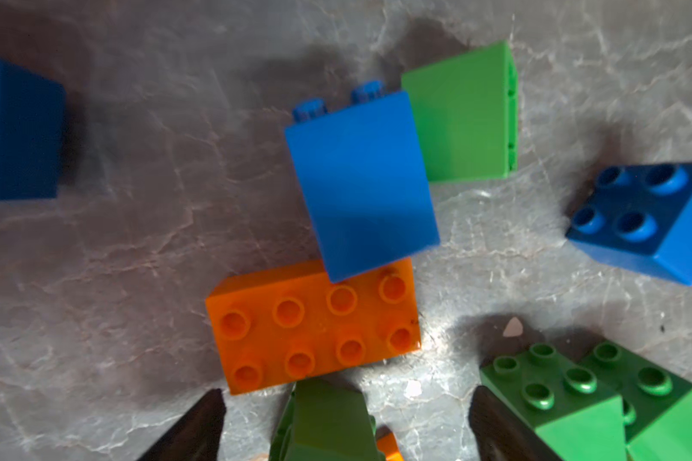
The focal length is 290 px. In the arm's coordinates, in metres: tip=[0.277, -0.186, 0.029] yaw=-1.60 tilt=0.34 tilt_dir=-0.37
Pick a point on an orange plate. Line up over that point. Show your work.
Orange plate: at (313, 323)
Where the gripper would land: (338, 366)
Error right in the image ≈ -0.010 m
Error up in the image ≈ 0.027 m
Image right, in the arm's axes = (cos(yaw), sin(yaw)) = (cos(-1.60), sin(-1.60)) = (-0.029, -1.000)
Image up, in the arm's axes = (-sin(yaw), cos(yaw)) = (1.000, -0.029)
Move = error right × image right + error up × image up = -0.010 × (-0.029, -1.000) + 0.027 × (1.000, -0.029) = (0.027, 0.009) m
New position = tip + move = (0.277, -0.186) + (0.027, 0.009) = (0.304, -0.177) m
Distance to move = √(0.027² + 0.009²) = 0.028 m
Lined up before the move (within 0.02 m)? 0.028 ≥ 0.02, so no
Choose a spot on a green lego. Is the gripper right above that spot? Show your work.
Green lego: at (326, 438)
Where the gripper would land: (338, 366)
Error right in the image ≈ -0.007 m
Error up in the image ≈ -0.008 m
Image right, in the arm's axes = (cos(yaw), sin(yaw)) = (cos(-1.60), sin(-1.60)) = (-0.029, -1.000)
Image up, in the arm's axes = (-sin(yaw), cos(yaw)) = (1.000, -0.029)
Move = error right × image right + error up × image up = -0.007 × (-0.029, -1.000) + (-0.008) × (1.000, -0.029) = (-0.008, 0.007) m
New position = tip + move = (0.277, -0.186) + (-0.008, 0.007) = (0.269, -0.179) m
Distance to move = √((-0.008)² + 0.007²) = 0.011 m
Lined up (within 0.02 m)? 0.011 < 0.02, so yes
